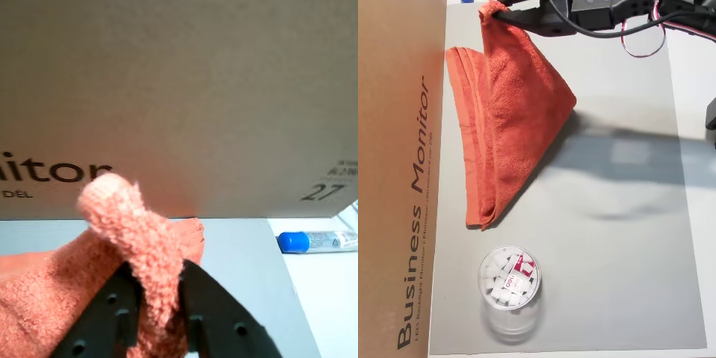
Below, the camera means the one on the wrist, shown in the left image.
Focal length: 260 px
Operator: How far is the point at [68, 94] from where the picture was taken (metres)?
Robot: 0.108m
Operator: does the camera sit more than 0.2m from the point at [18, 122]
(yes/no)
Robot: no
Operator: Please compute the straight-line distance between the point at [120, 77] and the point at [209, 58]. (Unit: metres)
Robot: 0.035m
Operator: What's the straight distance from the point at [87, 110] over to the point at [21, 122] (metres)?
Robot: 0.029m
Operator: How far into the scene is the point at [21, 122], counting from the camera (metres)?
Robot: 0.115m
